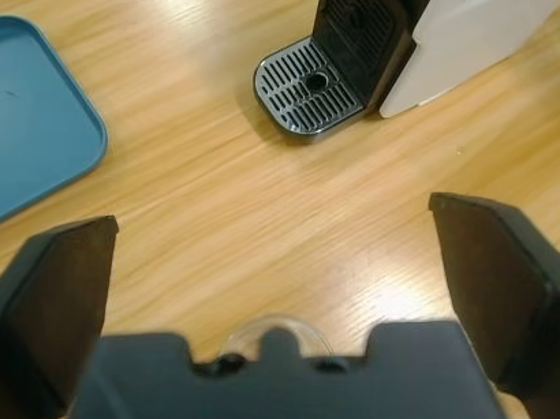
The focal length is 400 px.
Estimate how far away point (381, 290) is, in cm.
33.9
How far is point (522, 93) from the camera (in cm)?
40.1
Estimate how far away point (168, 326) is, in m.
0.316
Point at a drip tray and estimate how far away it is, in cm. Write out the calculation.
Location: (302, 90)
Opposite edges: (274, 53), (330, 129)
Apparent size = sqrt((330 - 274)^2 + (129 - 53)^2) = 94 px
Real size: about 8.4 cm
Depth = focal length * real size / apparent size = 400 * 8.4 / 94 = 35.7 cm
